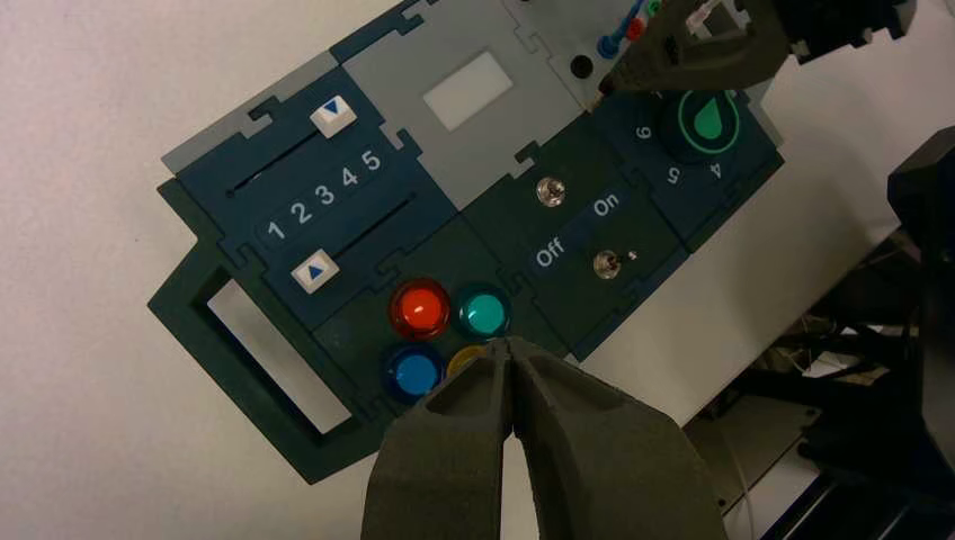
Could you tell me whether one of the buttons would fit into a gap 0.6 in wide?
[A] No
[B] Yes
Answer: [A]
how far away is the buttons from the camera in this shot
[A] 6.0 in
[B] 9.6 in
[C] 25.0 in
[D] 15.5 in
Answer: [B]
